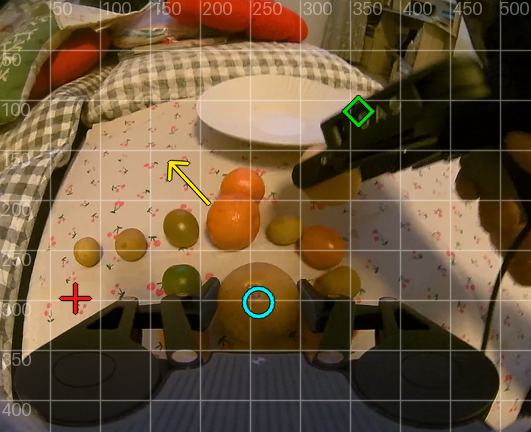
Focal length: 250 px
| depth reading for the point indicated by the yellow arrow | 10.3 inches |
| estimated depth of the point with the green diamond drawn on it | 3.4 inches |
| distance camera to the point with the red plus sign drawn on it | 6.2 inches |
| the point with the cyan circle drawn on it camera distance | 4.4 inches |
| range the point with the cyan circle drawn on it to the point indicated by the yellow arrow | 8.2 inches |
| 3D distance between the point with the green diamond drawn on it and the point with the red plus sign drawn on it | 9.1 inches |
